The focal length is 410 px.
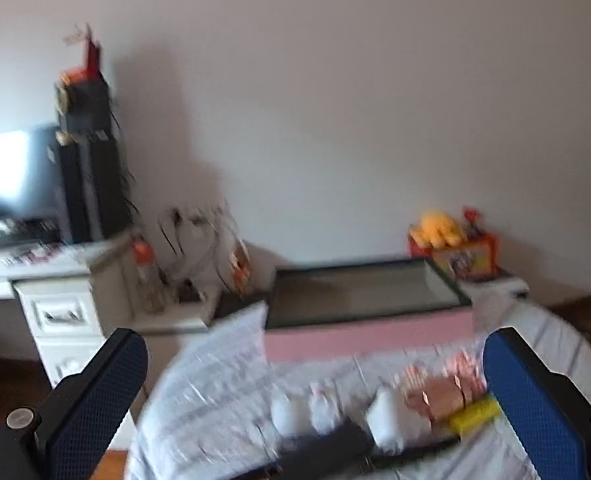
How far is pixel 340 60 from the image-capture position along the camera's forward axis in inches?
60.25

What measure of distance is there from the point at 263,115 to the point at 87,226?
800 mm

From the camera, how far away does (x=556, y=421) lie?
0.222 feet

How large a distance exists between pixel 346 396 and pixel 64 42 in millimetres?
1541

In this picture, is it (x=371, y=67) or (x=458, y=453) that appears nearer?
(x=458, y=453)

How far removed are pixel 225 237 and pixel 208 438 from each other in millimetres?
1305

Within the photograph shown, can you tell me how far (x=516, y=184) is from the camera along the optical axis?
1665mm

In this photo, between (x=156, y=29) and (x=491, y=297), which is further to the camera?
(x=156, y=29)

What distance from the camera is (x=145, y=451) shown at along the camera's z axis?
1.288 feet

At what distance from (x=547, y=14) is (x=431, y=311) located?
1.89 m

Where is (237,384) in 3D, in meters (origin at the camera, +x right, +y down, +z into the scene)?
(-0.072, 0.179, 0.478)

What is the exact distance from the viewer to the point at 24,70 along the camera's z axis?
146.5cm

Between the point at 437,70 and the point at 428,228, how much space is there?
683 mm

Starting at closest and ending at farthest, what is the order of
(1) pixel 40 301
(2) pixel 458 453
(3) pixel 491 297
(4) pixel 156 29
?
(2) pixel 458 453, (3) pixel 491 297, (1) pixel 40 301, (4) pixel 156 29

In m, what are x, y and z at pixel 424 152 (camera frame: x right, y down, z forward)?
(0.543, -0.366, 1.620)

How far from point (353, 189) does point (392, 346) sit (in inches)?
46.61

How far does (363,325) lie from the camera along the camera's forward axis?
0.51 metres

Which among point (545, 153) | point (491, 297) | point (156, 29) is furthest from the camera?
point (545, 153)

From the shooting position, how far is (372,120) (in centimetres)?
158.5

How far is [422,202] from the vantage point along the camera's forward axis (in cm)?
166.4

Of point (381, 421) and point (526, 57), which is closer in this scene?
point (381, 421)

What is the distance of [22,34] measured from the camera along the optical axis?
56.16 inches

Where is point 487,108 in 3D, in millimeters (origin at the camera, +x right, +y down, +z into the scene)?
(850, -574, 1589)
